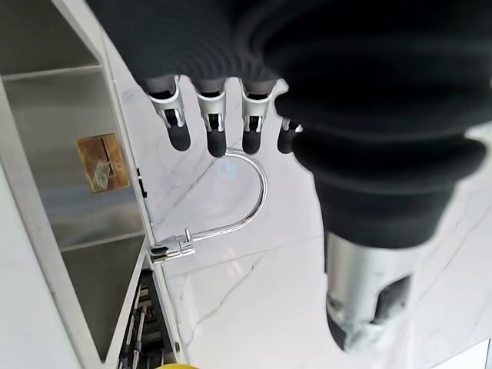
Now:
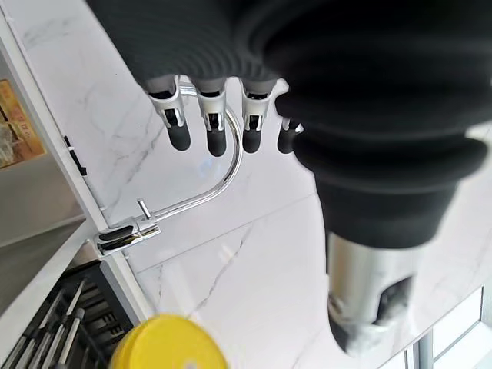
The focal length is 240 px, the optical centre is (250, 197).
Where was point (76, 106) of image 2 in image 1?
[149, 147]
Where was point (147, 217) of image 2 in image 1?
[188, 241]
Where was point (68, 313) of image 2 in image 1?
[135, 307]
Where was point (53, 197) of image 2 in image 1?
[127, 217]
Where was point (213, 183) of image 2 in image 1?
[238, 217]
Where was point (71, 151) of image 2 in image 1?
[139, 179]
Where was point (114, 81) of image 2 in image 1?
hidden
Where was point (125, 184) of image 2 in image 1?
[172, 208]
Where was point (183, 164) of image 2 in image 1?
[217, 197]
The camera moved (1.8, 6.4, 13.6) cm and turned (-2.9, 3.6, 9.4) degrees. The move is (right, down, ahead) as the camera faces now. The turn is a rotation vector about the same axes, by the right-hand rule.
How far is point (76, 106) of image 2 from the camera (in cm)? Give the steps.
In image 1: (149, 147)
Lens distortion: small
With the camera's turn undone = (149, 147) rotated by (2.9, -3.6, -9.4) degrees = (121, 152)
Shift in y = 152 − 106 = 46 px
Pixels from centre = 152 − 197 = -45 px
Depth = (focal length × move down − pixels from centre × move ahead) / shift = (240 × 6.4 − (-45) × 13.6) / 46 = (1536 − (-612)) / 46 = 2148 / 46 = 46.7 cm
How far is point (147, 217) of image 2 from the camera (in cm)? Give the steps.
In image 1: (188, 241)
Lens distortion: small
With the camera's turn undone = (188, 241) rotated by (2.9, -3.6, -9.4) degrees = (179, 240)
Shift in x = 179 − 147 = 32 px
Pixels from centre = 179 − 250 = -71 px
Depth = (focal length × move right − pixels from centre × move ahead) / shift = (240 × 1.8 − (-71) × 13.6) / 32 = (432 − (-965.6)) / 32 = 1397.6 / 32 = 43.7 cm
